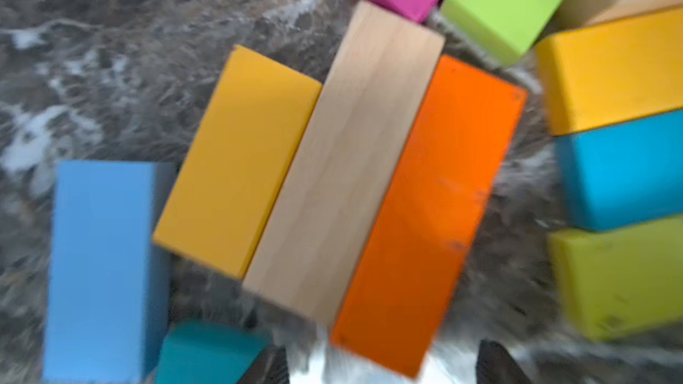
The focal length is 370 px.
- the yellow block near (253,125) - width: 29 mm.
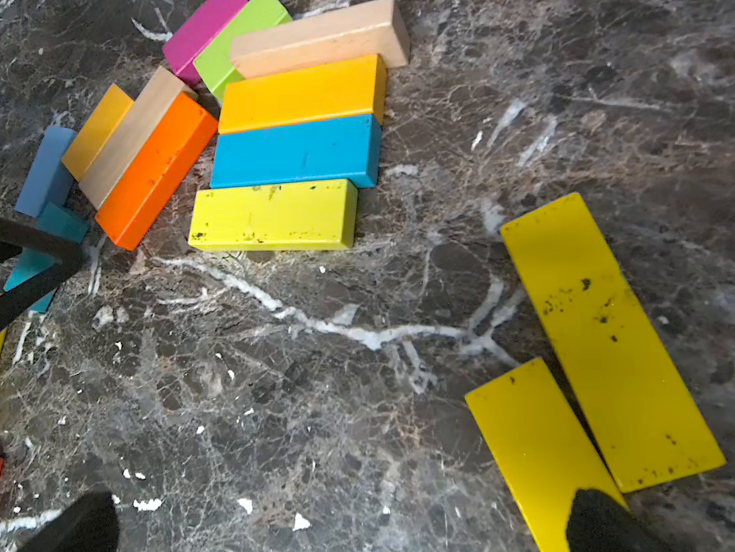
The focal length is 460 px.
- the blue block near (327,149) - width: 29 mm.
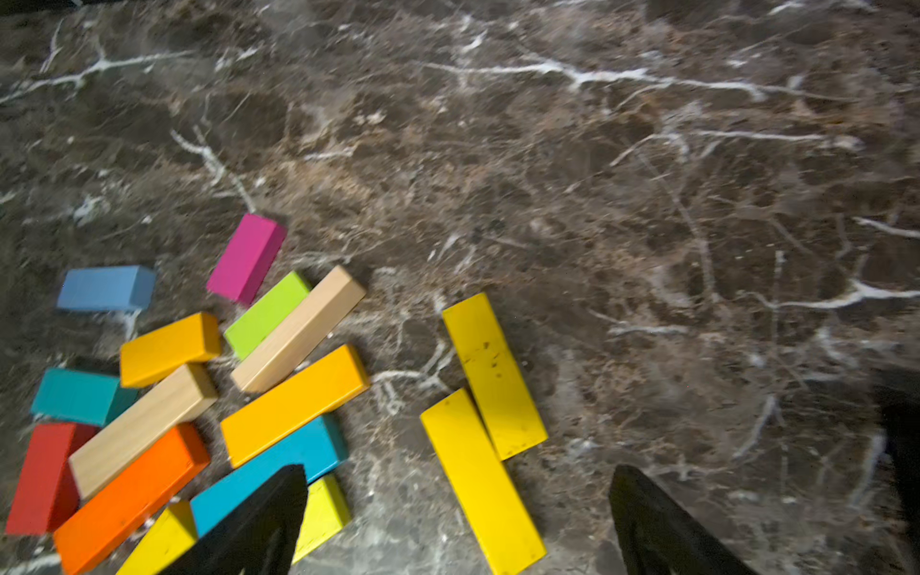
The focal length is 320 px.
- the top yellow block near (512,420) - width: 31 mm.
